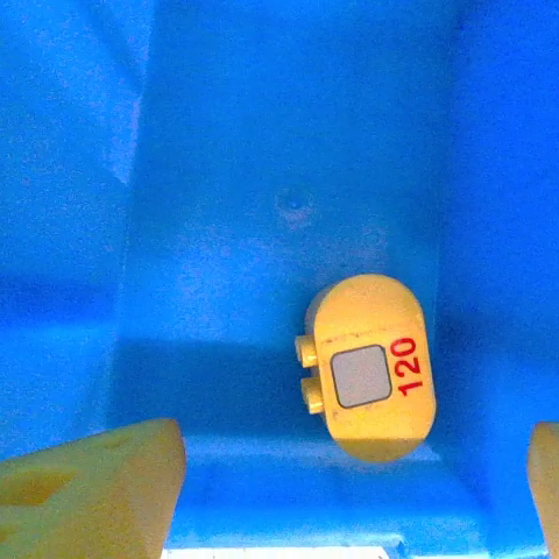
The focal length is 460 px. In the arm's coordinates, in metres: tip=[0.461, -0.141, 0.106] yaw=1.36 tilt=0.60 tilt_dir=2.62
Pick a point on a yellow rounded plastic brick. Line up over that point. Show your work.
Yellow rounded plastic brick: pixel (369, 368)
Where the gripper would land: (319, 400)
Offset right in the picture: about 0.016 m
Offset up in the picture: about 0.010 m
Picture right, in the arm's axes = (cos(yaw), sin(yaw)) = (cos(1.36), sin(1.36)) = (0.209, 0.978)
Picture up, in the arm's axes = (-sin(yaw), cos(yaw)) = (-0.978, 0.209)
Move = offset right * picture right + offset up * picture up = 0.016 * (0.209, 0.978) + 0.010 * (-0.978, 0.209) = (-0.006, 0.018) m
Target = tip + move = (0.461, -0.141) + (-0.006, 0.018) = (0.455, -0.123) m
Distance to move = sqrt((-0.006)^2 + 0.018^2) = 0.019 m
Lined up already (within 0.02 m)? 0.019 < 0.02, so yes
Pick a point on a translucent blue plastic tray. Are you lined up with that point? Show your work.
Translucent blue plastic tray: pixel (290, 175)
Where the gripper would land: (319, 400)
Offset right in the picture: about -0.010 m
Offset up in the picture: about 0.083 m
Picture right, in the arm's axes = (cos(yaw), sin(yaw)) = (cos(1.36), sin(1.36)) = (0.209, 0.978)
Picture up, in the arm's axes = (-sin(yaw), cos(yaw)) = (-0.978, 0.209)
Move = offset right * picture right + offset up * picture up = -0.010 * (0.209, 0.978) + 0.083 * (-0.978, 0.209) = (-0.083, 0.008) m
Target = tip + move = (0.461, -0.141) + (-0.083, 0.008) = (0.378, -0.133) m
Distance to move = sqrt((-0.083)^2 + 0.008^2) = 0.083 m
Lined up (within 0.02 m)? 0.083 >= 0.02, so no
